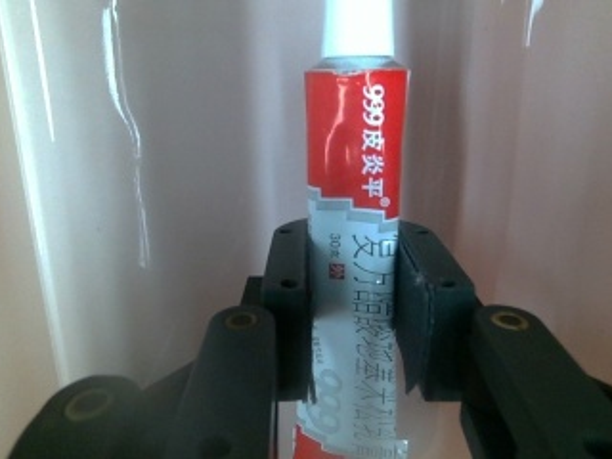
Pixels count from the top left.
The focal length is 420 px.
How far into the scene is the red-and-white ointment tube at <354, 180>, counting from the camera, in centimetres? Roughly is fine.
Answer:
9 cm
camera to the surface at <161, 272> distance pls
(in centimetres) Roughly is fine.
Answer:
15 cm
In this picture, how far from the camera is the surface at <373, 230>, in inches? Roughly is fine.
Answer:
3 in
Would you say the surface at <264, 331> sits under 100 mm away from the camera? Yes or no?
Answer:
yes
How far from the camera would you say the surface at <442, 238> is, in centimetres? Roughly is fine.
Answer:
14 cm
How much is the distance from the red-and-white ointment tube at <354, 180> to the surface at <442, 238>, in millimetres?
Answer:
71 mm
